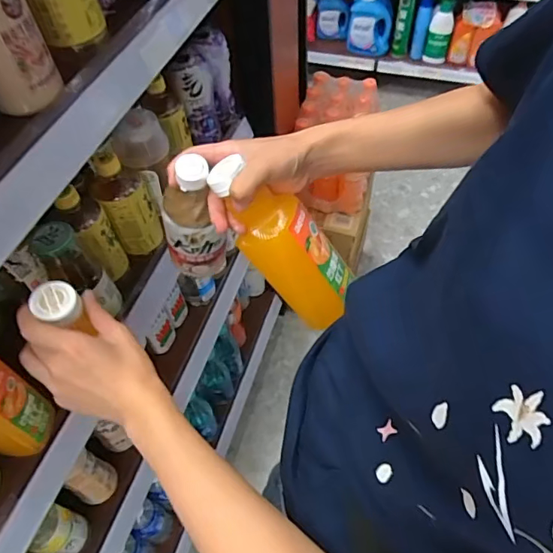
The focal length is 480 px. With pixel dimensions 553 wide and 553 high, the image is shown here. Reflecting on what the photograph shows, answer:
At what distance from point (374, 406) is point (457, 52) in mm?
2433

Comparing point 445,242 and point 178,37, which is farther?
point 178,37

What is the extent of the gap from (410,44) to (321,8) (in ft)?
1.54

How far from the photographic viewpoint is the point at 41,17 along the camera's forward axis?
0.46 metres

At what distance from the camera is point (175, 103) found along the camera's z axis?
2.485 ft

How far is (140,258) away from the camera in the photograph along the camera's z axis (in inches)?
28.72

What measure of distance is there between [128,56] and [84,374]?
334 mm

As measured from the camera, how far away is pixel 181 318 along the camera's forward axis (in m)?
1.03

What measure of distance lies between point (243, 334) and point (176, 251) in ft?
2.69

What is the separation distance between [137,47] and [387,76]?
2128 millimetres

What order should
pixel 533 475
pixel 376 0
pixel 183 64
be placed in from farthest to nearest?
pixel 376 0, pixel 183 64, pixel 533 475

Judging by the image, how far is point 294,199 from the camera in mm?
472

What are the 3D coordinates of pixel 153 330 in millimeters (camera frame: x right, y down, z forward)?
(-239, 105, 933)

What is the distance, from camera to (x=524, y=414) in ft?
0.58

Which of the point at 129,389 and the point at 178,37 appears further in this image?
the point at 178,37

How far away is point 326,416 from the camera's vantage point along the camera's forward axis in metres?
0.38

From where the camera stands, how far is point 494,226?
0.23 meters

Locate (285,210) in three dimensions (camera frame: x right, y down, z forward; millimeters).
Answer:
(9, -64, 463)

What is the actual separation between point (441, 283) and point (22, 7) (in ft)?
1.30

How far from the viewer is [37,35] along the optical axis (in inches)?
16.39

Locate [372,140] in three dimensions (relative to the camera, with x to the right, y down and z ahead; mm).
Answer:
(89, -127, 447)

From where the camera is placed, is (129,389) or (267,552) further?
(129,389)

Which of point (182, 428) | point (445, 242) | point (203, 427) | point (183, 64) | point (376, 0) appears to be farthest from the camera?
point (376, 0)
